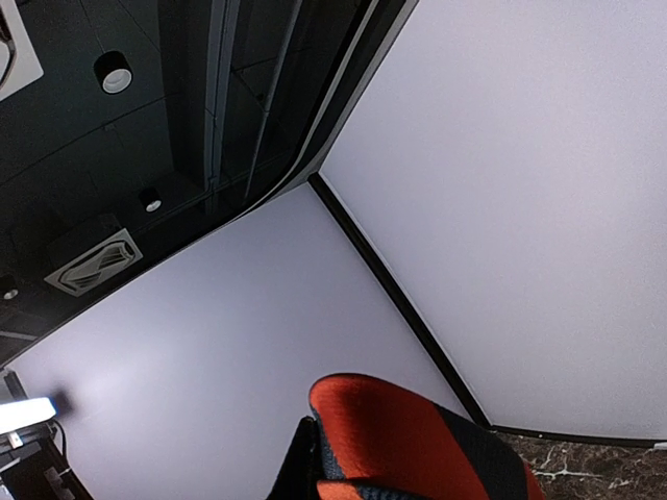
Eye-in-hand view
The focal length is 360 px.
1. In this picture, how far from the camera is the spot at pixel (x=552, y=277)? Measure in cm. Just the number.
55.1
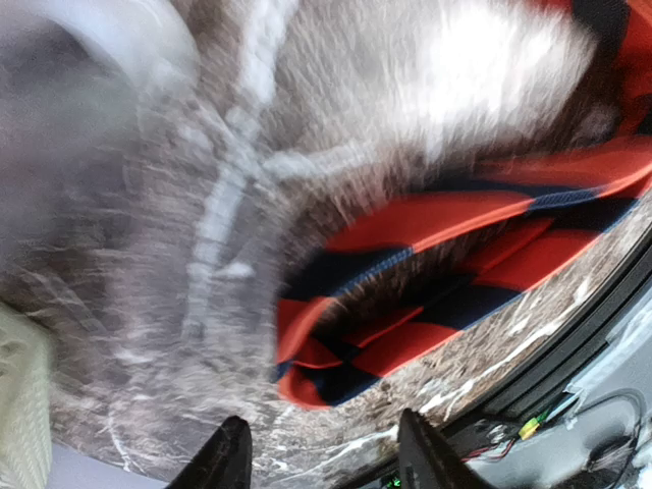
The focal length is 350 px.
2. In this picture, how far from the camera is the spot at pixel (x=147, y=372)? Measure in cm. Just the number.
16.7
